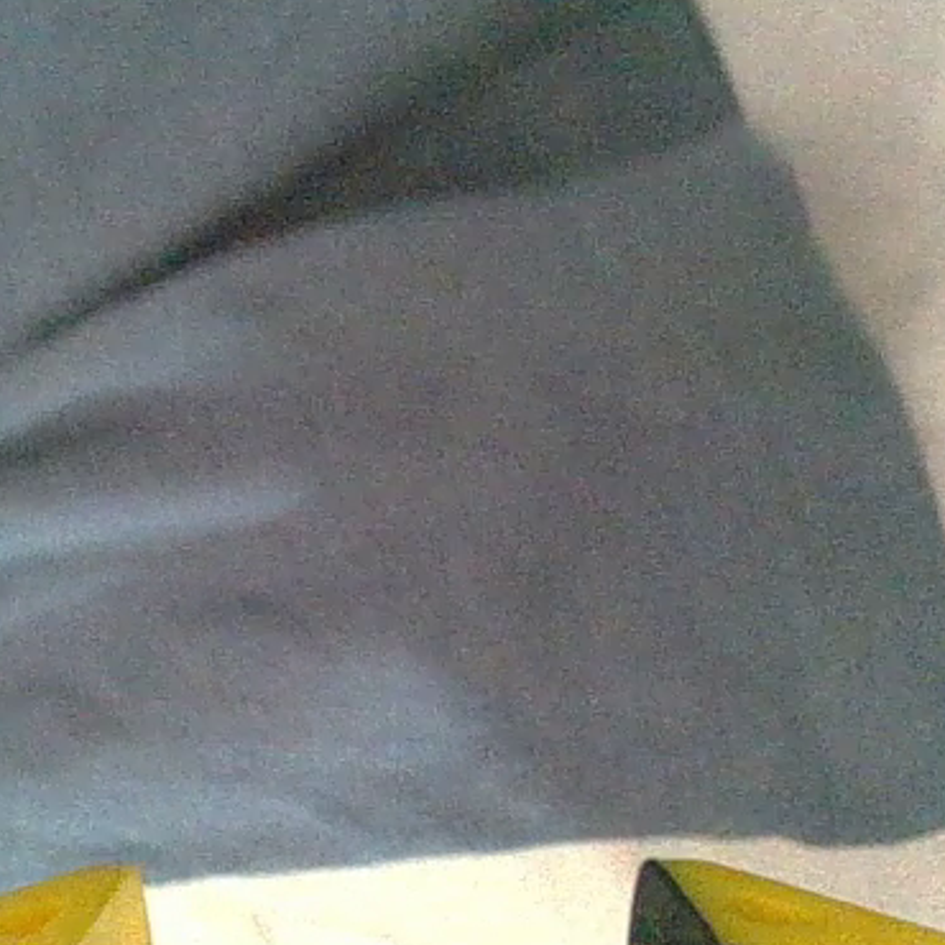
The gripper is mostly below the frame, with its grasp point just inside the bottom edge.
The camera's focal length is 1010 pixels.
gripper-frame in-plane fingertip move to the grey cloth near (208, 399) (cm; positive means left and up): (2.8, 2.1)
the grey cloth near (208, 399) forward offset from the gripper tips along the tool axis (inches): 3.4
